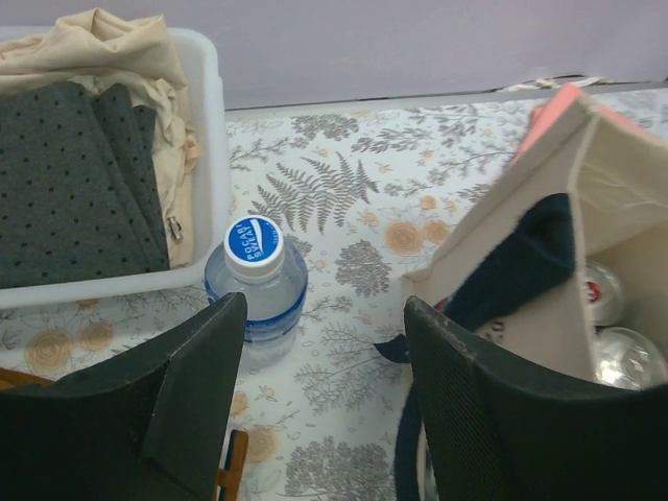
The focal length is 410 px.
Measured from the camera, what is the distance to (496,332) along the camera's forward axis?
0.225m

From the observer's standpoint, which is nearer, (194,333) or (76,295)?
(194,333)

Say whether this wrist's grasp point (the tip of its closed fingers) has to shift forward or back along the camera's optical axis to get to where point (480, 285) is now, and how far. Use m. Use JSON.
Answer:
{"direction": "forward", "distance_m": 0.065}

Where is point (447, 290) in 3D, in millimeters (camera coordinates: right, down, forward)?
(99, 30, 334)

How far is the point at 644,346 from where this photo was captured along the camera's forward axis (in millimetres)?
267

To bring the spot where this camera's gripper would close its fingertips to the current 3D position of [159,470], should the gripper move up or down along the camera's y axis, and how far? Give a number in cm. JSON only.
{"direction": "down", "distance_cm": 2.3}

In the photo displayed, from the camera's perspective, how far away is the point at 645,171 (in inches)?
8.07

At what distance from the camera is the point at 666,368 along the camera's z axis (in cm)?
26.2

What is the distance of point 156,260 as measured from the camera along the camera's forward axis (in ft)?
1.145

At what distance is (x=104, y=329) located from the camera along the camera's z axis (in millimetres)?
375

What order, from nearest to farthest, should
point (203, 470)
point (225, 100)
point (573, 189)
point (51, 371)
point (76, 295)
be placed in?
1. point (203, 470)
2. point (573, 189)
3. point (76, 295)
4. point (51, 371)
5. point (225, 100)

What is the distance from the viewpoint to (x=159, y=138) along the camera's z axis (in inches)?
16.25

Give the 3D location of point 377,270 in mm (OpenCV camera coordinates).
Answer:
(54, 17, 430)

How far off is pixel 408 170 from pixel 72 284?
0.363 meters

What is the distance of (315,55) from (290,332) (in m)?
0.334

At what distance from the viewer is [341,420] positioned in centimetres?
36.6

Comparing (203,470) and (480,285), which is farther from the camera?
(480,285)

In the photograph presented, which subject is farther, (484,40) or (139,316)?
(484,40)

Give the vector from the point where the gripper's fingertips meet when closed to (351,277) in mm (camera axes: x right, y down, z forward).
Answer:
(28, 6, 274)

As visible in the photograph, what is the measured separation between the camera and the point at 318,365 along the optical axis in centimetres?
38.3

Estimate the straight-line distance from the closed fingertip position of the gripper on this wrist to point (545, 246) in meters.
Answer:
0.102

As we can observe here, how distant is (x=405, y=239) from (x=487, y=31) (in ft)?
0.917

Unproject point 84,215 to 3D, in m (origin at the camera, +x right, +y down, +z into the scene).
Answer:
(-0.211, -0.034, 0.354)

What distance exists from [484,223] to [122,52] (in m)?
0.339

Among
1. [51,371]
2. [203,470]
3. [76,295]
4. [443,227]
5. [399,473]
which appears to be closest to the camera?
[203,470]

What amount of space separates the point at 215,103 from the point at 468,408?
350 mm

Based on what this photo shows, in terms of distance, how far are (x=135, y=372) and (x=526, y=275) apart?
0.547 ft
